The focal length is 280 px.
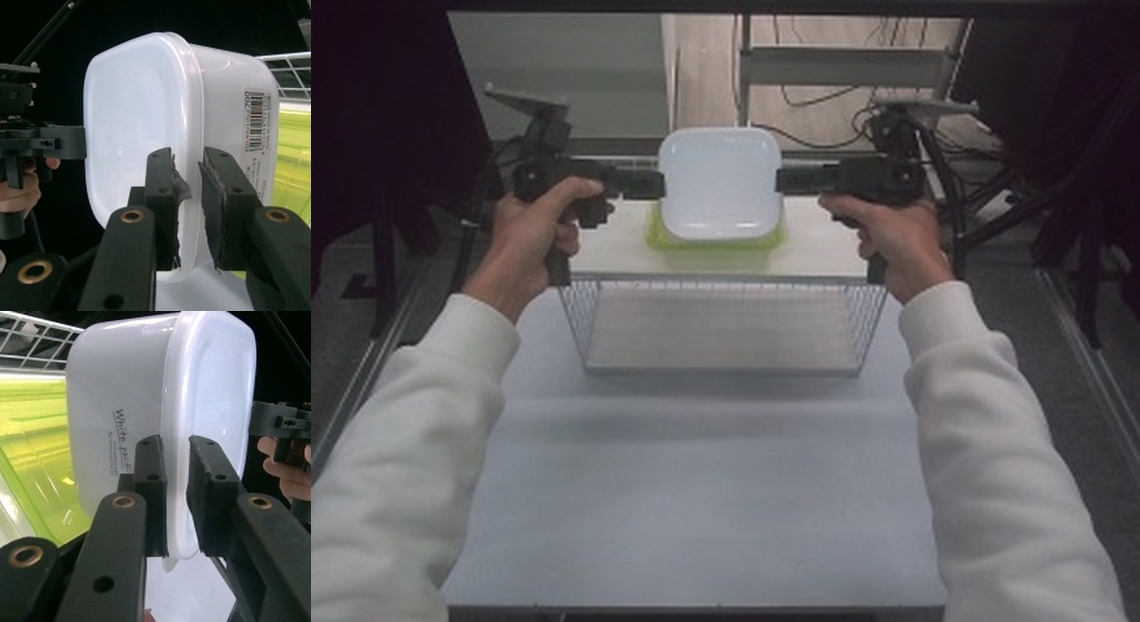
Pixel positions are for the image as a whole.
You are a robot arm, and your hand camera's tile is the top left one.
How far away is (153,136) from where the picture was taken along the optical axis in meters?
0.132

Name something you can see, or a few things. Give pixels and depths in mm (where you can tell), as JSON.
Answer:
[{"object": "green-lidded container", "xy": [309, 158]}, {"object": "white container", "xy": [148, 122], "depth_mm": 136}]

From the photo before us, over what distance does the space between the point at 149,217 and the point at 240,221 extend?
0.99 inches

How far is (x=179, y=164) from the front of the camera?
4.11 inches

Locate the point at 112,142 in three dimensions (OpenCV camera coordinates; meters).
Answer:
(-0.028, -0.009, 0.182)

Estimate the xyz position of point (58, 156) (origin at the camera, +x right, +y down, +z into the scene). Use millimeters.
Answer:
(-72, 0, 211)

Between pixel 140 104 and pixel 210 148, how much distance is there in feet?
0.180

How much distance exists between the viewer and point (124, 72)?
0.519ft

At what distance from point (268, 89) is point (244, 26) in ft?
4.323

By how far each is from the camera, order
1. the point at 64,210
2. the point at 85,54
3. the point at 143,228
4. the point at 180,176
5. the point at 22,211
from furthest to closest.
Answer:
the point at 64,210
the point at 85,54
the point at 22,211
the point at 180,176
the point at 143,228

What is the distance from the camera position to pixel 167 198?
0.247 feet

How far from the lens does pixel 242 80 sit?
122 millimetres

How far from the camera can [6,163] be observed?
235mm

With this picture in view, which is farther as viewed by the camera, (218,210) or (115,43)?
(115,43)

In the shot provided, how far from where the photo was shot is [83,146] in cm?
21.0

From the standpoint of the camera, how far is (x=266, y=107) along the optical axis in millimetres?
134

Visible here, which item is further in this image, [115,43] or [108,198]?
[115,43]
